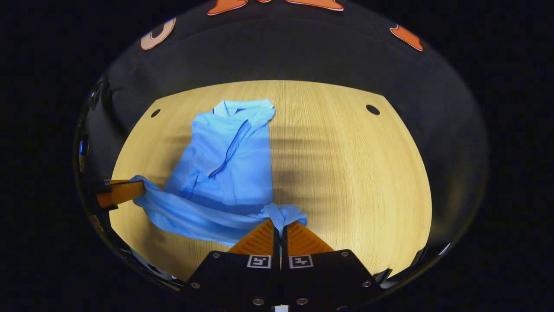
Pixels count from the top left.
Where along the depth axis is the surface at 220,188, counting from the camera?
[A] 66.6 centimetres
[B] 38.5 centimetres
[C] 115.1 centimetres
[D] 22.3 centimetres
D
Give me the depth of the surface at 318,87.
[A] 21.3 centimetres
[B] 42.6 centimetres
B
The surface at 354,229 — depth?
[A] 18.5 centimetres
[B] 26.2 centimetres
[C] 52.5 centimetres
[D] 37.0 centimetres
A
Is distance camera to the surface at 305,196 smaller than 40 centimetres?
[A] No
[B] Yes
B
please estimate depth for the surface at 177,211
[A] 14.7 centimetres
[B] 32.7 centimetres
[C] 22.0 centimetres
A
